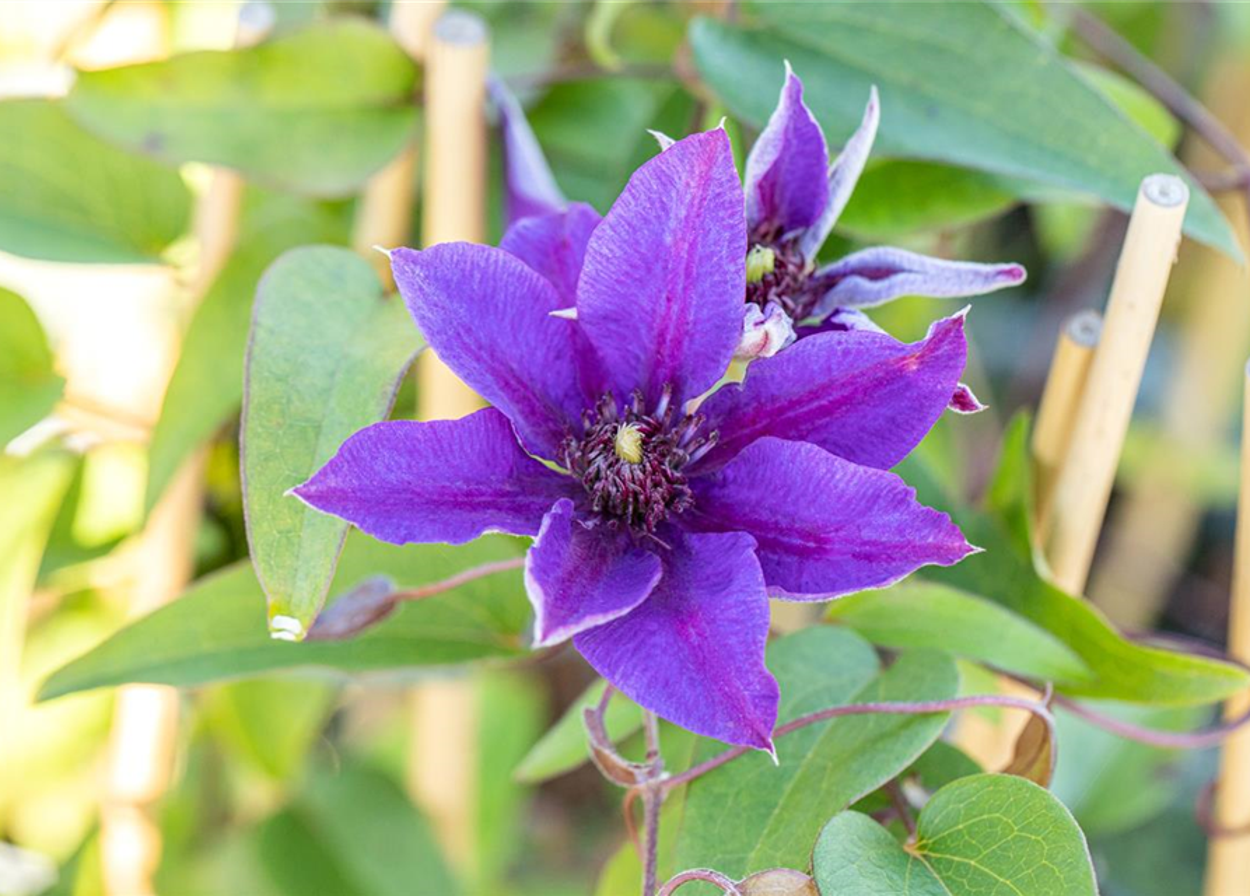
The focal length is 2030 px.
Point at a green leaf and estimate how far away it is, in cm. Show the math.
Position in the image: (385, 647)
Endpoints: (45, 685), (524, 592)
Apparent size = sqrt((524 - 45)^2 + (685 - 592)^2) = 488 px
True size: about 8.5 cm
Distance from the camera = focal length * true size / apparent size = 2030 * 8.5 / 488 = 35.4 cm
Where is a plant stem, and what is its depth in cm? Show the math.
Position in the image: (871, 711)
Endpoints: (664, 781), (1044, 706)
Apparent size = sqrt((1044 - 664)^2 + (781 - 706)^2) = 387 px
True size: about 5.8 cm
Distance from the camera = focal length * true size / apparent size = 2030 * 5.8 / 387 = 30.4 cm
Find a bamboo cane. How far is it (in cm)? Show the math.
Position in the image: (444, 402)
Endpoints: (451, 857), (458, 10)
Apparent size = sqrt((458 - 451)^2 + (857 - 10)^2) = 847 px
True size: about 16.0 cm
Distance from the camera = focal length * true size / apparent size = 2030 * 16.0 / 847 = 38.3 cm
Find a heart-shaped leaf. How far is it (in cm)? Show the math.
Position in the image: (311, 412)
Endpoints: (277, 636), (339, 249)
Apparent size = sqrt((339 - 277)^2 + (636 - 249)^2) = 392 px
True size: about 5.8 cm
Distance from the camera = focal length * true size / apparent size = 2030 * 5.8 / 392 = 30.0 cm
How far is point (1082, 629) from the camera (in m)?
0.351
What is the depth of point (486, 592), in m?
0.368
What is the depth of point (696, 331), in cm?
28.7
